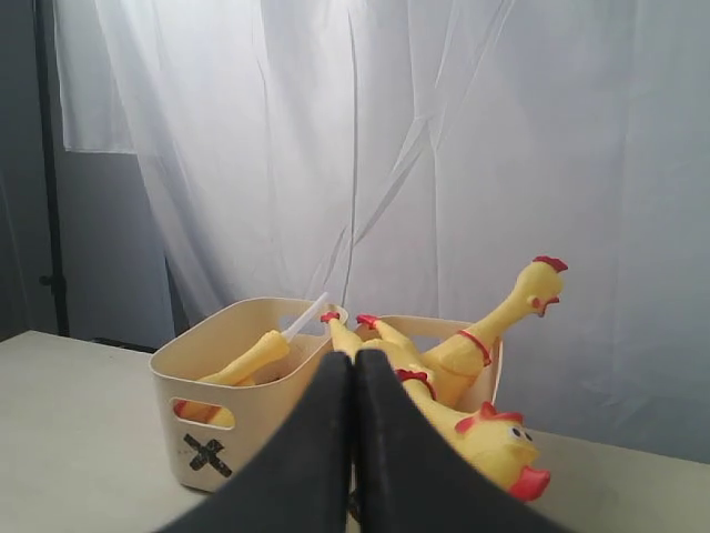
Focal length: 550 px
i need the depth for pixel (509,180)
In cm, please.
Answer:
I'd estimate 76.6 centimetres.
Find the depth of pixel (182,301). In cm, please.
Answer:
125.4 centimetres or so.
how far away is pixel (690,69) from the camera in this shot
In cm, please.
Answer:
The depth is 64.3 centimetres.
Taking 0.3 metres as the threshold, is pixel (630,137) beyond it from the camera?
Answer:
yep
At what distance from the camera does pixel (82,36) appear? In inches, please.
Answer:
Estimated at 41.0 inches.
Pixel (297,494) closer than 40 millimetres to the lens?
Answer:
nope
